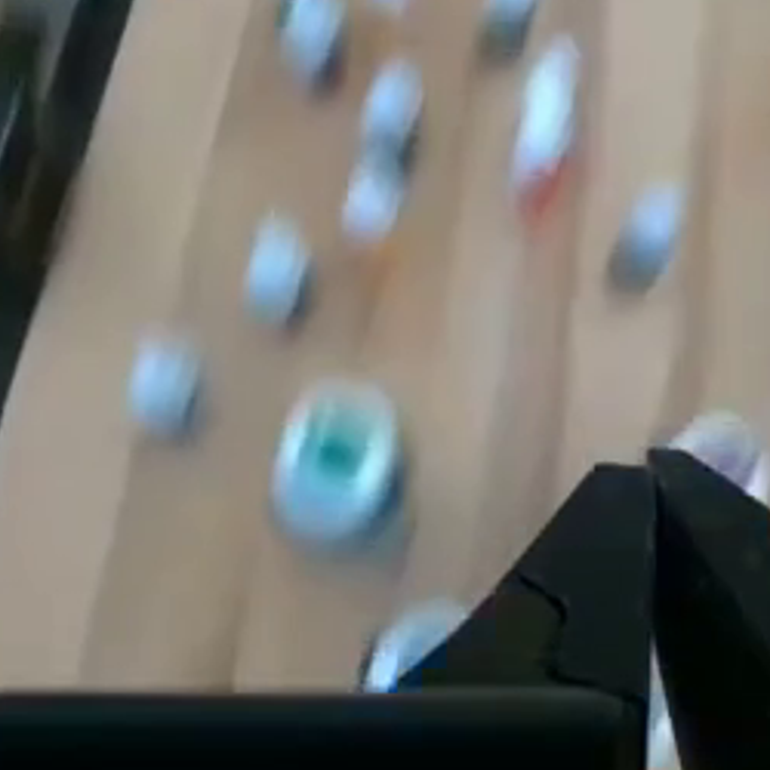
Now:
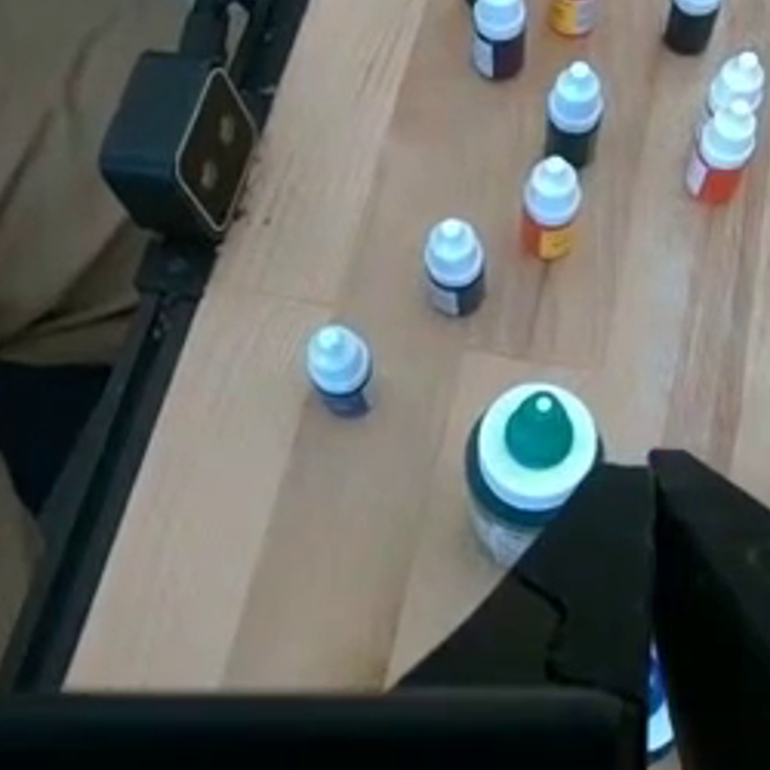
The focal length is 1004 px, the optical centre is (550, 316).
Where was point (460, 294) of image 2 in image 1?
[288, 305]
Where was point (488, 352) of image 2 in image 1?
[318, 361]
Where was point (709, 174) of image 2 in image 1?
[533, 167]
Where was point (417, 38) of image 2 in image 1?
[240, 44]
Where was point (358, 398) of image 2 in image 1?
[191, 412]
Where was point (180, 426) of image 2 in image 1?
[14, 453]
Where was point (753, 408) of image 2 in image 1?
[578, 395]
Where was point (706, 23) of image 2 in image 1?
[526, 15]
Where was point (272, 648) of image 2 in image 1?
[118, 663]
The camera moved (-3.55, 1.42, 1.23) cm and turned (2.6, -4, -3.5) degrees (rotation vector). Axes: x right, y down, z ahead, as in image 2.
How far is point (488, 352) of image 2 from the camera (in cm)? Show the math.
Match in image 1: (318, 361)
Lens distortion: small
With the camera's turn undone = (318, 361) rotated by (-2.6, 4, 3.5) degrees = (387, 394)
Shift in x = 387 - 488 = -101 px
Pixels from centre = 387 - 550 = -163 px
Depth = (focal length * move right - pixels from centre * move ahead) / shift = (1004 * (-3.55) - (-163) * 1.23) / (-101) = (-3564.2 - (-200.49)) / (-101) = -3363.71 / (-101) = 33.3 cm
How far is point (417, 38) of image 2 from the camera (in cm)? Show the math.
Match in image 1: (240, 44)
Lens distortion: small
With the camera's turn undone = (240, 44) rotated by (-2.6, 4, 3.5) degrees = (333, 81)
Shift in x = 333 - 417 = -84 px
Pixels from centre = 333 - 550 = -217 px
Depth = (focal length * move right - pixels from centre * move ahead) / shift = (1004 * (-3.55) - (-217) * 1.23) / (-84) = (-3564.2 - (-266.91)) / (-84) = -3297.29 / (-84) = 39.3 cm
